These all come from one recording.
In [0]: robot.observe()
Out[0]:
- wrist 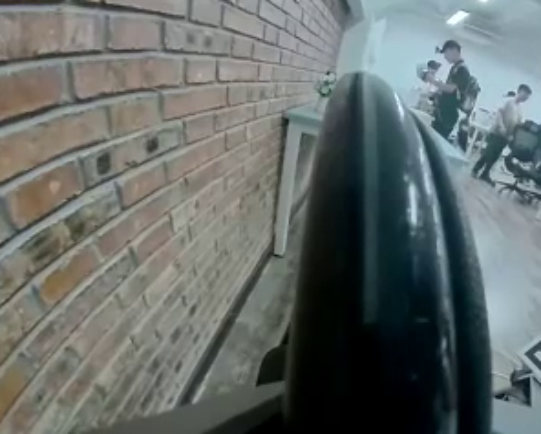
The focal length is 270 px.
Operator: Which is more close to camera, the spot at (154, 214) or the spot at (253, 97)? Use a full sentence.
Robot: Of the spot at (253, 97) and the spot at (154, 214), the one nearer the lens is the spot at (154, 214).
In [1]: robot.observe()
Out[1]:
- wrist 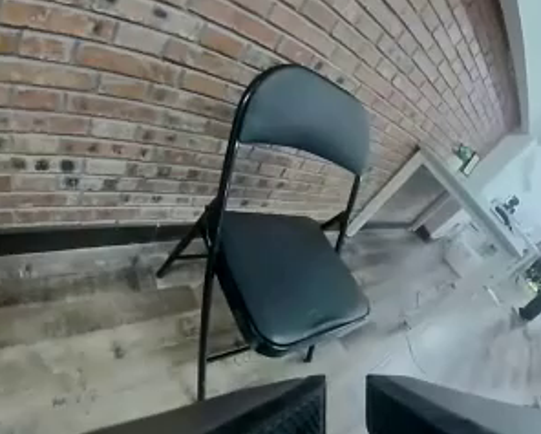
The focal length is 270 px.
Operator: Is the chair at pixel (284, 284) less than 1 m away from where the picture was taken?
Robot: Yes.
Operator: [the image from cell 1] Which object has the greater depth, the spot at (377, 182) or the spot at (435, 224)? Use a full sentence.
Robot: Of the spot at (377, 182) and the spot at (435, 224), the one sitting further away is the spot at (435, 224).
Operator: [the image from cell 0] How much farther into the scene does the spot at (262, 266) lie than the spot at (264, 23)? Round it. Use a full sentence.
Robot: How much farther the spot at (262, 266) is than the spot at (264, 23) from the camera: 0.7 m.
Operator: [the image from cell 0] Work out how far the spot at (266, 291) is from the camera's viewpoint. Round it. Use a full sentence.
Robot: The camera depth at the spot at (266, 291) is 1.3 m.
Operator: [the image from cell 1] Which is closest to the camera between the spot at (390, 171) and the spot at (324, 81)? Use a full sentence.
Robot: Of the spot at (390, 171) and the spot at (324, 81), nearest the camera position is the spot at (324, 81).
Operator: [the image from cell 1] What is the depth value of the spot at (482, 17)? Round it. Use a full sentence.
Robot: The range from the camera to the spot at (482, 17) is 0.8 m.
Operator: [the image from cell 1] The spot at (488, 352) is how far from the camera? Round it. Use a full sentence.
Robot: In camera coordinates, the spot at (488, 352) has a depth of 1.6 m.
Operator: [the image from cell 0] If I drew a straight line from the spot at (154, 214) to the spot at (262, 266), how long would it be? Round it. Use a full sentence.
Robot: A straight line from the spot at (154, 214) to the spot at (262, 266) would be 0.9 m long.
